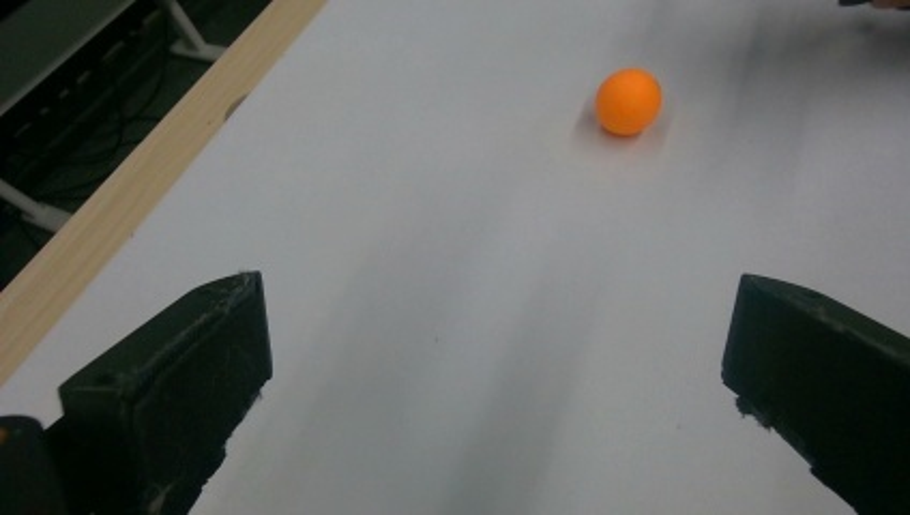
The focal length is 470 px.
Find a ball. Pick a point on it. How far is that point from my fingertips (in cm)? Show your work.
Where the fingertips would meet: at (494, 288), depth ≈ 11.4 cm
Ball: at (629, 101), depth ≈ 28.2 cm
Ahead = object depth - fingertip depth = 28.2 - 11.4 = 16.8 cm
Right of the fingertips ≈ 9.7 cm
Down from the fingertips ≈ -10.2 cm
Straight-line distance = sqrt(ahead^2 + right^2 + down^2) = sqrt(16.8^2 + 9.7^2 + (-10.2)^2) = 21.9 cm
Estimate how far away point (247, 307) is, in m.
0.077
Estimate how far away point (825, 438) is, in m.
0.068
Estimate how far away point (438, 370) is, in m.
0.254
